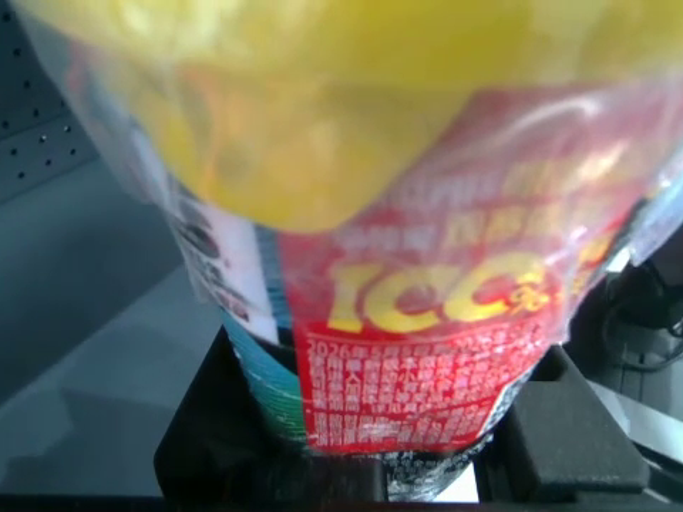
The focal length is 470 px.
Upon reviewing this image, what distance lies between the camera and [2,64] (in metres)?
0.300

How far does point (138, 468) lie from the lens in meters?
0.253

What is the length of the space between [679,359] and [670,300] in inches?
2.84

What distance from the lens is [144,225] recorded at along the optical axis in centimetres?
37.9

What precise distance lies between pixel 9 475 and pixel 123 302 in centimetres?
12.4

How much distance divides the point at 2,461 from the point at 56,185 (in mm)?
224

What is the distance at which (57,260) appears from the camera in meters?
0.330

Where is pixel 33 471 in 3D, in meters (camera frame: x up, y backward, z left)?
(-0.114, -0.237, 0.163)

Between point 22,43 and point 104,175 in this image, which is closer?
point 22,43

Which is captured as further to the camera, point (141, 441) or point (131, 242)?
point (131, 242)

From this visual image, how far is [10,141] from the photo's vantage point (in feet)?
1.076

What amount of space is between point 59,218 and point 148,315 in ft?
0.375

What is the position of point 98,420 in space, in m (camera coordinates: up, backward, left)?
(-0.096, -0.265, 0.142)

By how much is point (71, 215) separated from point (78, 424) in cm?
17.6

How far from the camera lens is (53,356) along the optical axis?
28.2 centimetres

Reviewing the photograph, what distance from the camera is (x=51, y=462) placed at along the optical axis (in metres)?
0.242

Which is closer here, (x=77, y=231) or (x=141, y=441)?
(x=141, y=441)

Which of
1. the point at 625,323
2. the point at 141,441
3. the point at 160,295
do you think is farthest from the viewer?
the point at 625,323

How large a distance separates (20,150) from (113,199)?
0.241 feet

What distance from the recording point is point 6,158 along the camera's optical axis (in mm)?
332

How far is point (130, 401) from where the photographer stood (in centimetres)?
27.8

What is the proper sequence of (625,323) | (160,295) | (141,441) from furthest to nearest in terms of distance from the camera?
1. (625,323)
2. (160,295)
3. (141,441)

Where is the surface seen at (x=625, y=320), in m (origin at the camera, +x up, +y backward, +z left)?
(-0.076, -0.543, -0.332)
